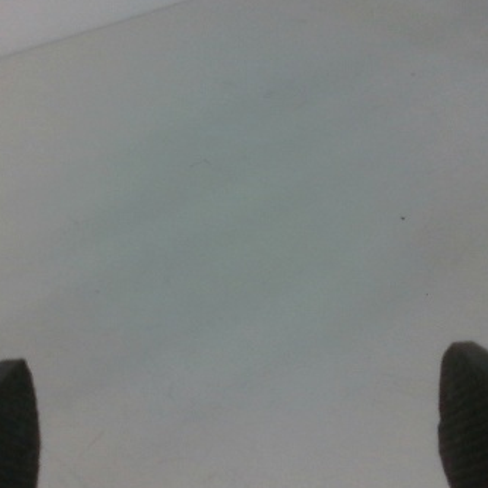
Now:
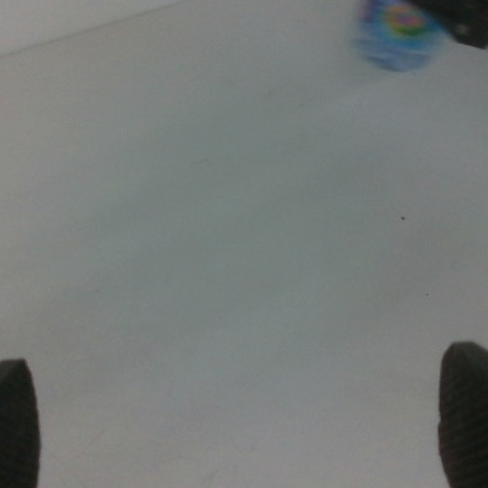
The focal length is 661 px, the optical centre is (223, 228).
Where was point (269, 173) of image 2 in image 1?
[269, 173]
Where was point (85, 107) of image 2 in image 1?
[85, 108]
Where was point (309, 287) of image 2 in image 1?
[309, 287]
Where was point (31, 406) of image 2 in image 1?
on the gripper
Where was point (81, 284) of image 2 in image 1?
[81, 284]
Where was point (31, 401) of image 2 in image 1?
on the gripper
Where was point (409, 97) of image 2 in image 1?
[409, 97]
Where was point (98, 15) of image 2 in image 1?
[98, 16]
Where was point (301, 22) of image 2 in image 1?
[301, 23]
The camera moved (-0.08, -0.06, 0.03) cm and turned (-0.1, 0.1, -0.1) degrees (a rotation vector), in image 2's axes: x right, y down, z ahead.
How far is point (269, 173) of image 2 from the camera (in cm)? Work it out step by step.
Same point in image 1: (269, 173)
Lens distortion: small
With the camera's turn undone = (269, 173) rotated by (0.1, -0.1, 0.1) degrees = (268, 172)
Disparity in x = 268 − 269 = -1 px, too small to triangulate
Estimated depth ≈ 52.1 cm
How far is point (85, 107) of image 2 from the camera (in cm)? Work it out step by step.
Same point in image 1: (85, 108)
Lens distortion: small
With the camera's turn undone = (85, 108) rotated by (0.1, -0.1, 0.1) degrees = (84, 107)
Disparity in x = 84 − 85 = -1 px, too small to triangulate
Estimated depth ≈ 57.8 cm
